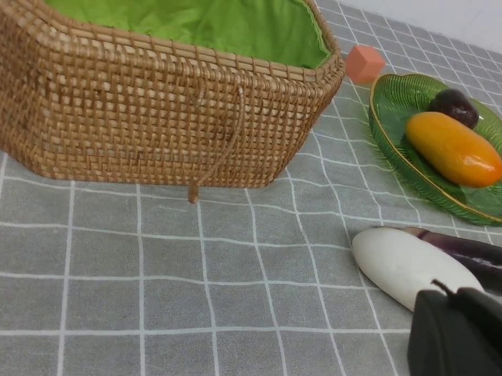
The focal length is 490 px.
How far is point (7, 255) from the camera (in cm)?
32.2
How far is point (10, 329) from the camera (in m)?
0.293
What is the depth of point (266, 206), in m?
0.452
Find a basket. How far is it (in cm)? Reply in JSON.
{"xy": [118, 106], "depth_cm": 33.4}
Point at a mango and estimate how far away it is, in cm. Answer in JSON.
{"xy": [462, 155], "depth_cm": 52.3}
